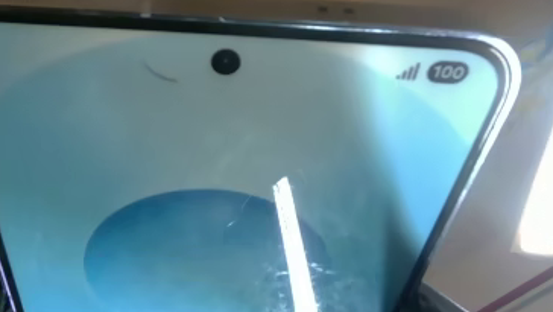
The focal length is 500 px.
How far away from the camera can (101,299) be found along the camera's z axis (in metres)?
0.081

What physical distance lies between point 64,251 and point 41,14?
0.127ft

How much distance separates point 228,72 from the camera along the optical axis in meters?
0.060

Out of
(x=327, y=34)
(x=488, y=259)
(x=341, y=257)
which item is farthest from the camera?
(x=488, y=259)

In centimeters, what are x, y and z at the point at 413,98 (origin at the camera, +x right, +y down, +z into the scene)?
(1.7, -0.7, 6.5)

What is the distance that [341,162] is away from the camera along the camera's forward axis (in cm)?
6.9

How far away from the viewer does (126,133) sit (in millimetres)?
63

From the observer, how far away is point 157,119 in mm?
62

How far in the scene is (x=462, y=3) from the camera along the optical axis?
2.739 feet

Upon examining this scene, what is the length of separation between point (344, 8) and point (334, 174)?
0.023m

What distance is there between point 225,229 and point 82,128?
26mm

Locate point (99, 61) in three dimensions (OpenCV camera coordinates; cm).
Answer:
(-2.1, -1.1, 5.7)

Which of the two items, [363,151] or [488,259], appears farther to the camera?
[488,259]

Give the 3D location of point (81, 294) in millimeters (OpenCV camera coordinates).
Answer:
(-33, 23, 81)

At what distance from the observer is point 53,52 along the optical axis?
0.056 metres

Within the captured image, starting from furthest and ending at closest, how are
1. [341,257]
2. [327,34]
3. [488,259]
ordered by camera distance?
[488,259] > [341,257] > [327,34]

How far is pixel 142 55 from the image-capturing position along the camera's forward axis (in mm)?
57

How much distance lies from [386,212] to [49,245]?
0.168 feet

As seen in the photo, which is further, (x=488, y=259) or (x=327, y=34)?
(x=488, y=259)

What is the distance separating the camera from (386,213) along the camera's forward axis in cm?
7.6

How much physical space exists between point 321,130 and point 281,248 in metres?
0.022

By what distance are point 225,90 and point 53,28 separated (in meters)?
0.022

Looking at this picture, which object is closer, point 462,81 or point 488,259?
point 462,81
